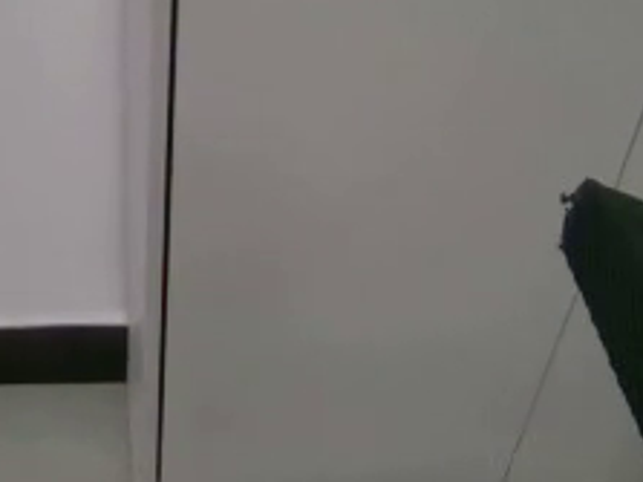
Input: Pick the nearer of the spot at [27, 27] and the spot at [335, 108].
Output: The spot at [335, 108].
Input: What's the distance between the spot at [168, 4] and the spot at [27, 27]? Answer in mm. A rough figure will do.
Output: 294 millimeters.
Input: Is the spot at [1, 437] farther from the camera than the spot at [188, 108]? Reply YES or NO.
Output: YES.
